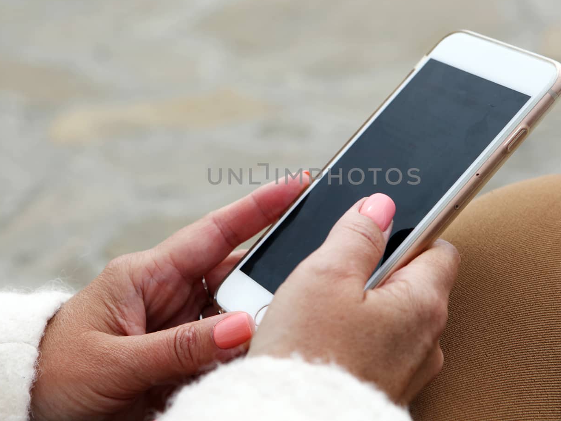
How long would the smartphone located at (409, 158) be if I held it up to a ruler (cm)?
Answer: About 14.2 cm
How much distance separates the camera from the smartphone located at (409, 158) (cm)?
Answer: About 33.3 cm
